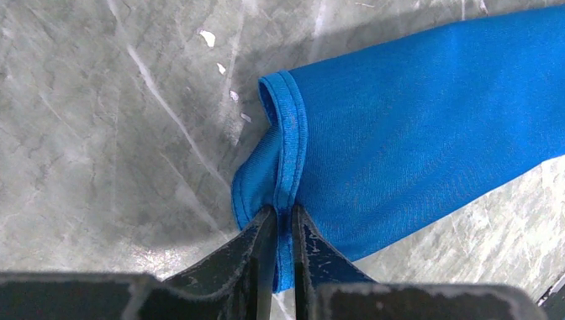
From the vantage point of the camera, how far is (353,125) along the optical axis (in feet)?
0.437

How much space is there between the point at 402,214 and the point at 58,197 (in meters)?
0.130

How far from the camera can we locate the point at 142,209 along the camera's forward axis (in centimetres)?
13.1

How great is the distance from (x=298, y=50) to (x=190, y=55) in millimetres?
39

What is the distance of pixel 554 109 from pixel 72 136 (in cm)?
19.7

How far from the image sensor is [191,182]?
135mm

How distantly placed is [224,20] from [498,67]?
113 mm

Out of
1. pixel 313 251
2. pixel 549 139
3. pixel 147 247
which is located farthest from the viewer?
pixel 549 139

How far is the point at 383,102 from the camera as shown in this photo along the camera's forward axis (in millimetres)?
135

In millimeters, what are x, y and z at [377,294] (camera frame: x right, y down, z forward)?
(9, 12, 33)

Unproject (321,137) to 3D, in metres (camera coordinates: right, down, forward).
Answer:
(0.014, -0.008, 0.130)

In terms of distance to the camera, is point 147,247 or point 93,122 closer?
point 93,122

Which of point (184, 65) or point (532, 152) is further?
point (532, 152)

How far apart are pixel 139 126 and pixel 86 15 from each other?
3.5cm

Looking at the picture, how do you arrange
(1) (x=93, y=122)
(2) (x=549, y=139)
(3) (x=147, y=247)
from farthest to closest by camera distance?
(2) (x=549, y=139)
(3) (x=147, y=247)
(1) (x=93, y=122)

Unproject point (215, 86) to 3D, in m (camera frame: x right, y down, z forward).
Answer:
(-0.023, -0.025, 0.126)

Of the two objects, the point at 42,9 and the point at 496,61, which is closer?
the point at 42,9

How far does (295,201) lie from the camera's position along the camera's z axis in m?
0.135

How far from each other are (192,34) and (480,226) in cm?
19.7

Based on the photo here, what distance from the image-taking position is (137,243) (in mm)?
135

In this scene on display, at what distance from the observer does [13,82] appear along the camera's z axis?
104 millimetres

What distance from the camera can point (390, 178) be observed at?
14.6 centimetres

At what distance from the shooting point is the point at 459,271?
22.4 cm
